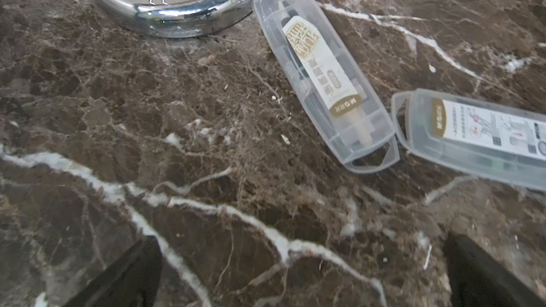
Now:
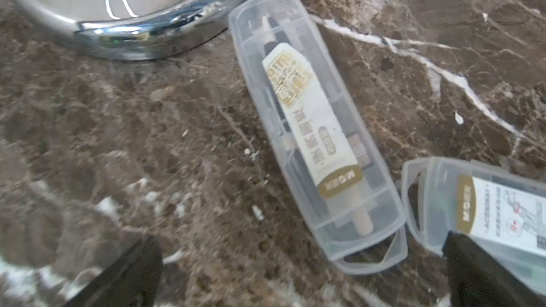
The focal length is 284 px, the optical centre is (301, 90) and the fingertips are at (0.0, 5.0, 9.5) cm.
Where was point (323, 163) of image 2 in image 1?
[332, 94]
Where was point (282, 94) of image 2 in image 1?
[299, 50]
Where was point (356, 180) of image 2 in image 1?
[357, 104]
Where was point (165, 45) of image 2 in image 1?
[205, 25]
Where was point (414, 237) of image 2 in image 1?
[403, 145]
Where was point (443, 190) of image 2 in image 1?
[421, 110]
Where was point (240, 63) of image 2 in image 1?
[264, 33]
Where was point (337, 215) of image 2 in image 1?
[345, 129]
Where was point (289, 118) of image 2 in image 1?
[305, 66]
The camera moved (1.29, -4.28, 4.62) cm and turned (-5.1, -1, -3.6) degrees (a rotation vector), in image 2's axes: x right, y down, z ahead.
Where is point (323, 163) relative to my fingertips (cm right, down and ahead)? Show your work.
Same point in image 1: (332, 94)
Lens distortion: small
With the camera's turn undone = (332, 94) rotated by (5.1, 1, 3.6) degrees = (338, 71)
Parallax in y = 71 - 163 = -92 px
Pixels from centre = 71 - 90 = -19 px
Depth = (focal length × move down - pixels from centre × move ahead) / parallax = (284 × (-4.28) - (-19) × 4.62) / (-92) = (-1215.52 - (-87.78)) / (-92) = -1127.74 / (-92) = 12.3 cm
Right of the camera ≈ 1.0 cm
Down from the camera ≈ 3.0 cm
Offset = (right, down, depth) - fingertips = (1.0, 3.0, 12.3) - (0.0, 5.0, 9.5) = (1.0, -2.0, 2.8) cm
Between the fingers? no
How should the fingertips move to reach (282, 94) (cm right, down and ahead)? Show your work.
Same point in image 1: (299, 50)
Lens distortion: small
With the camera's turn undone = (299, 50) rotated by (5.1, 1, 3.6) degrees = (307, 24)
Parallax in y = 24 - 94 = -70 px
Pixels from centre = 24 - 90 = -66 px
Depth = (focal length × move down - pixels from centre × move ahead) / parallax = (284 × (-4.28) - (-66) × 4.62) / (-70) = (-1215.52 - (-304.92)) / (-70) = -910.6 / (-70) = 13.0 cm
Right of the camera = (x - centre x) × depth / focal length = (282 - 301) × 13.0 / 284 = -0.9 cm
Down from the camera = (y - centre y) × depth / focal length = (94 - 90) × 13.0 / 284 = 0.2 cm
Offset = (right, down, depth) - fingertips = (-0.9, 0.2, 13.0) - (0.0, 5.0, 9.5) = (-0.9, -4.8, 3.5) cm
Between the fingers? no
